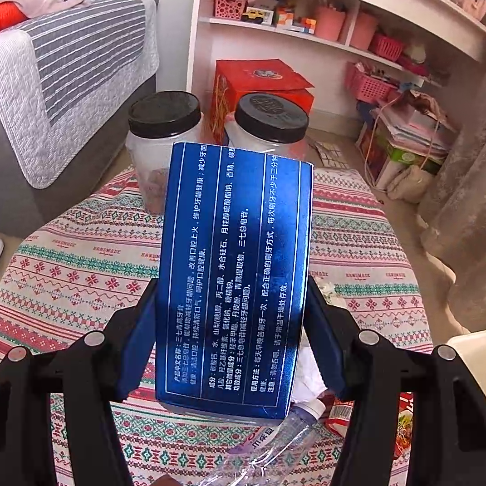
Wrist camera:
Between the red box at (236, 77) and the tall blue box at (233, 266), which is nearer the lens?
The tall blue box.
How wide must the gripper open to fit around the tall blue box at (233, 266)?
2.2 inches.
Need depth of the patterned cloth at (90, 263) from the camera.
12.9 inches.
